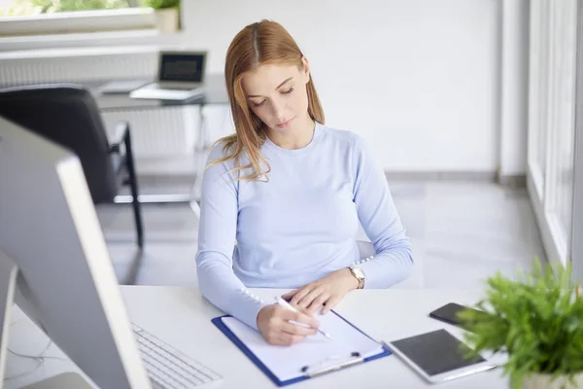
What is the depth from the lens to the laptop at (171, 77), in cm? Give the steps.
Edge pixels: (130, 91), (203, 91)
Physical span across the view ~ 35.4 cm
Apparent span = 203 - 130 = 73 px
Focal length ~ 770 px
Distance from the camera = focal length * physical span / apparent span = 770 * 35.4 / 73 = 373.4 cm
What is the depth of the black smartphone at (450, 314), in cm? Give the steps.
Edge pixels: (429, 313), (461, 324)
Physical span across the view ~ 6.2 cm
Apparent span = sqrt((461 - 429)**2 + (324 - 313)**2) = 34 px
Distance from the camera = focal length * physical span / apparent span = 770 * 6.2 / 34 = 140.4 cm
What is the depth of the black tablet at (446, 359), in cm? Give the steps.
Edge pixels: (386, 342), (493, 366)
Physical span across the view ~ 17.2 cm
Apparent span = sqrt((493 - 386)**2 + (366 - 342)**2) = 110 px
Distance from the camera = focal length * physical span / apparent span = 770 * 17.2 / 110 = 120.4 cm
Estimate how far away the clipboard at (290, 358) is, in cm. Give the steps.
Edge pixels: (212, 319), (390, 353)
Physical span across the view ~ 28.6 cm
Apparent span = sqrt((390 - 212)**2 + (353 - 319)**2) = 181 px
Distance from the camera = focal length * physical span / apparent span = 770 * 28.6 / 181 = 121.7 cm
